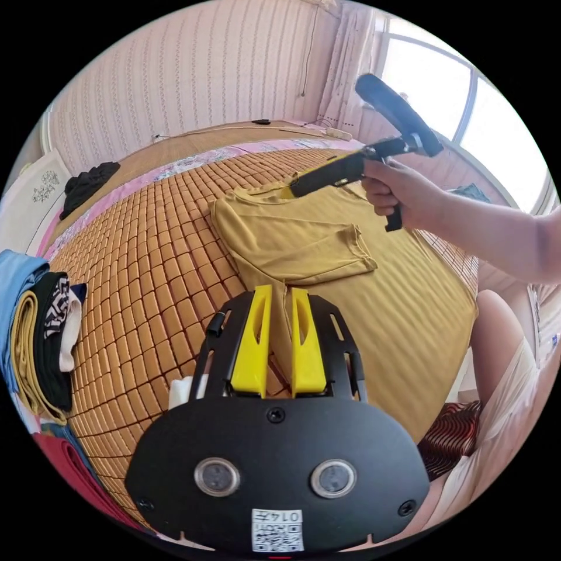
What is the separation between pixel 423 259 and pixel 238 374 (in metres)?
0.422

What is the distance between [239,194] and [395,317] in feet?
1.276

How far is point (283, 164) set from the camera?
0.450 metres

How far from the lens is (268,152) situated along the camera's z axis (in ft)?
1.688

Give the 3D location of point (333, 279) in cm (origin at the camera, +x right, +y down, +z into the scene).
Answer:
(7.7, -1.2, 24.0)

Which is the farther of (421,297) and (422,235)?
(422,235)

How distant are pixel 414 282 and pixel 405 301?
0.059 m

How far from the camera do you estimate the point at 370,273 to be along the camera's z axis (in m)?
0.254

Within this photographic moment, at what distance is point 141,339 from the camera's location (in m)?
0.168

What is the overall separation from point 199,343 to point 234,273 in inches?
4.22

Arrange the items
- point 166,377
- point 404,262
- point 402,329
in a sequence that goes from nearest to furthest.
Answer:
point 166,377
point 402,329
point 404,262

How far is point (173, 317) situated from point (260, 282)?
0.428 ft

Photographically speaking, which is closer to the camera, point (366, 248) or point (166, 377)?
point (166, 377)

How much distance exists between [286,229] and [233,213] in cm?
10.9

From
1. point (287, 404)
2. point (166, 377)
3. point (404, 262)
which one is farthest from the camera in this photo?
point (404, 262)

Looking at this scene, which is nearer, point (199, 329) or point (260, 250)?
point (199, 329)

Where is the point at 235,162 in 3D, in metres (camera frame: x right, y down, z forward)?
(-0.156, -0.415, 0.447)

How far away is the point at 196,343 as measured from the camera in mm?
177

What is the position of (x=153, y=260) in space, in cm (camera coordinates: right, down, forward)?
(-21.9, -4.4, 22.7)

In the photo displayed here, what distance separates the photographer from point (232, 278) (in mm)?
228

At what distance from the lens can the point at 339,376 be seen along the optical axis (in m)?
0.063

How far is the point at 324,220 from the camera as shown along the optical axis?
314 mm

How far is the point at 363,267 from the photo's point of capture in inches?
10.15
